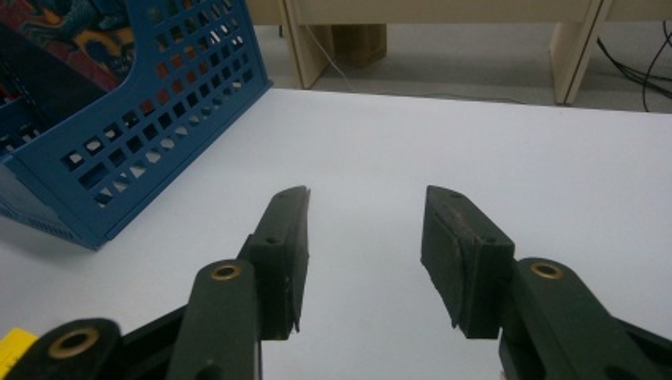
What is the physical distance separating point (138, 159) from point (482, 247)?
28.4 centimetres

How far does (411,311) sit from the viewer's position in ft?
0.643

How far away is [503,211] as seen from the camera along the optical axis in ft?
0.782

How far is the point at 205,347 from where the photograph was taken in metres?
0.050

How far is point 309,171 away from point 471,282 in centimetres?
23.2

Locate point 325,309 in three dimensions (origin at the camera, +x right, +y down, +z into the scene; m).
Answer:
(-0.006, 0.070, 0.204)

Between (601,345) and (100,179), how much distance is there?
0.302 metres

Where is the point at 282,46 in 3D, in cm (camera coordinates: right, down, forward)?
(-35.1, -95.9, 228.4)

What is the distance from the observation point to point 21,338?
0.192 metres

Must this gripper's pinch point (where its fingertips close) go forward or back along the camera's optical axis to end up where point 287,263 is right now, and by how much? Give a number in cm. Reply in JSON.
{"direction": "back", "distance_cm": 3.8}

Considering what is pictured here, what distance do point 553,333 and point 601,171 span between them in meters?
0.262

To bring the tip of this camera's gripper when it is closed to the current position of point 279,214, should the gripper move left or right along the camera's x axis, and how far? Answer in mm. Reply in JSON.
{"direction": "left", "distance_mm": 23}

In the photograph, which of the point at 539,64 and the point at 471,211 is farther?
the point at 539,64

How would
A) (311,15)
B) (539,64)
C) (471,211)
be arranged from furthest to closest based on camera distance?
(539,64)
(311,15)
(471,211)

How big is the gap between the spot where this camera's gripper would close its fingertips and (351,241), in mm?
128

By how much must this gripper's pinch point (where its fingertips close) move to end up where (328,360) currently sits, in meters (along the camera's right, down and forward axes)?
(-0.012, 0.084, 0.070)

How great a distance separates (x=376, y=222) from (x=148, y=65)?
217 mm

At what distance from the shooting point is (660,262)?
0.198 metres

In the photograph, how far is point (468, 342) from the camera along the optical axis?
180 millimetres

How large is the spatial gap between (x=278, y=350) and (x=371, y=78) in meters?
1.774

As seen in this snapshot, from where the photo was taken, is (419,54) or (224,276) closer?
(224,276)

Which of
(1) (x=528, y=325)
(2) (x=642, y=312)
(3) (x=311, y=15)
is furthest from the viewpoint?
(3) (x=311, y=15)

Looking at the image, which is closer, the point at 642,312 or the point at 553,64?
the point at 642,312

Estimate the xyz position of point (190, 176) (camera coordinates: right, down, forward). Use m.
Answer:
(-0.131, -0.013, 0.312)

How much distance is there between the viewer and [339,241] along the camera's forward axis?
0.239 m

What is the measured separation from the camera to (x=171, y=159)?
307 mm

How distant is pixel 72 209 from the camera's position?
23.7cm
